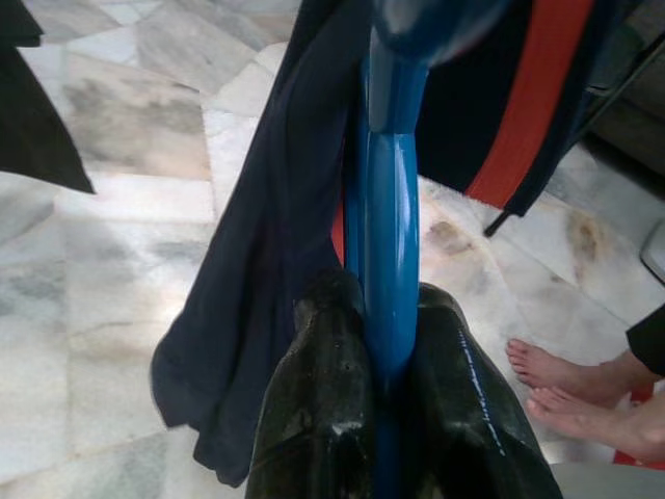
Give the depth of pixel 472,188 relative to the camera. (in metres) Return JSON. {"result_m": 0.123}
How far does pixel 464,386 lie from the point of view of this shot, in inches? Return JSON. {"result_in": 2.4}
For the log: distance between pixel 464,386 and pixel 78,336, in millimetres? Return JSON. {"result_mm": 842}
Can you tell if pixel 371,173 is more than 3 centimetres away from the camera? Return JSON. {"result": true}
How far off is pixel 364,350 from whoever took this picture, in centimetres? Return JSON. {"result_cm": 6.7}
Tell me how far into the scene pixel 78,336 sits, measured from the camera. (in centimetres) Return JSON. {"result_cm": 73.7}
